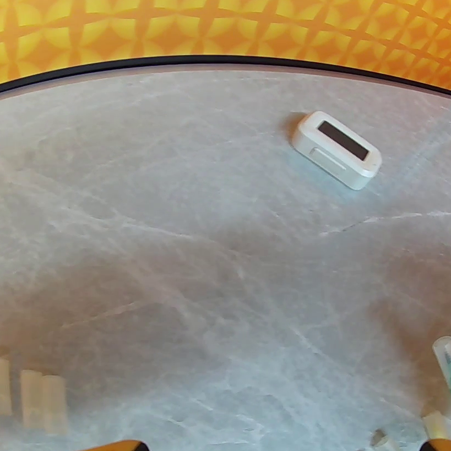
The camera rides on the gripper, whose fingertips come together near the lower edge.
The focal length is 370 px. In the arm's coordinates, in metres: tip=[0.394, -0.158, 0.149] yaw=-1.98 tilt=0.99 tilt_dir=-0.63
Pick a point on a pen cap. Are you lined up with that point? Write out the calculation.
Pen cap: pixel (444, 347)
Spot straight below the gripper: (187, 448)
Error right in the image ~ 0.153 m
Error up in the image ~ 0.058 m
Image right, in the arm's axes = (cos(yaw), sin(yaw)) = (cos(-1.98), sin(-1.98)) = (-0.398, -0.917)
Image up, in the arm's axes = (-sin(yaw), cos(yaw)) = (0.917, -0.398)
Move = error right * image right + error up * image up = 0.153 * (-0.398, -0.917) + 0.058 * (0.917, -0.398) = (-0.008, -0.163) m
Goal = tip + move = (0.394, -0.158) + (-0.008, -0.163) = (0.386, -0.321) m
Distance to move = sqrt((-0.008)**2 + (-0.163)**2) = 0.163 m
Lined up (within 0.02 m)? 0.163 >= 0.02, so no
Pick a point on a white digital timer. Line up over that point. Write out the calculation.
White digital timer: pixel (332, 146)
Spot straight below the gripper: (187, 448)
Error right in the image ~ 0.110 m
Error up in the image ~ 0.264 m
Image right, in the arm's axes = (cos(yaw), sin(yaw)) = (cos(-1.98), sin(-1.98)) = (-0.398, -0.917)
Image up, in the arm's axes = (-sin(yaw), cos(yaw)) = (0.917, -0.398)
Move = error right * image right + error up * image up = 0.110 * (-0.398, -0.917) + 0.264 * (0.917, -0.398) = (0.198, -0.206) m
Goal = tip + move = (0.394, -0.158) + (0.198, -0.206) = (0.592, -0.364) m
Distance to move = sqrt(0.198**2 + (-0.206)**2) = 0.286 m
Lined up before the move (within 0.02 m)? 0.286 >= 0.02, so no
